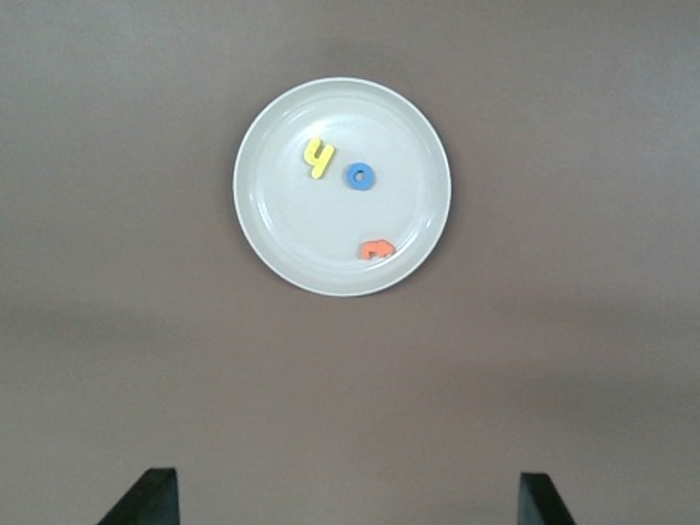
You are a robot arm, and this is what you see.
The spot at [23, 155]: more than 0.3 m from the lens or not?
Yes.
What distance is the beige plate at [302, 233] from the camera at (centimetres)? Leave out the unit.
56.3
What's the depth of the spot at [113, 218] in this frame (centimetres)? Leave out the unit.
57.9
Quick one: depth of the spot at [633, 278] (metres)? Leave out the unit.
0.555
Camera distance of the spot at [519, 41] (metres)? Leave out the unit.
0.518
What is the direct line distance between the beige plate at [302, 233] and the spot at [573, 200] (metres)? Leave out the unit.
0.262
